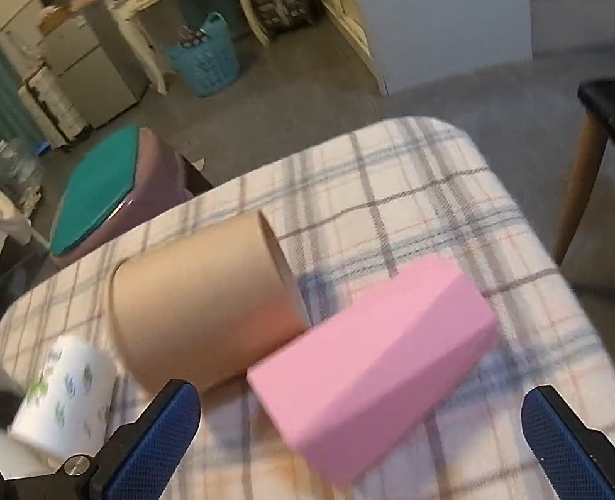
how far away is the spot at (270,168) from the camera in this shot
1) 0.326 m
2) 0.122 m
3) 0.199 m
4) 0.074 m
1)

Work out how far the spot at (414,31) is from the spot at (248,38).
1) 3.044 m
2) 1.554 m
2)

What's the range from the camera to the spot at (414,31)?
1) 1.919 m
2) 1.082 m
2)

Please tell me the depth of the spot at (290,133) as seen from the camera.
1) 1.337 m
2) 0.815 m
1)

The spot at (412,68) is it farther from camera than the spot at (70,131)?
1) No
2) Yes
1)

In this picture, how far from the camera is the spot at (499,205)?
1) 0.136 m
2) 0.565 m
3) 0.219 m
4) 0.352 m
3)

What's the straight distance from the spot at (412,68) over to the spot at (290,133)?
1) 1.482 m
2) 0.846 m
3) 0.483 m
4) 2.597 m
3)

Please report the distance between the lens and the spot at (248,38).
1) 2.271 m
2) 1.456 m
1)

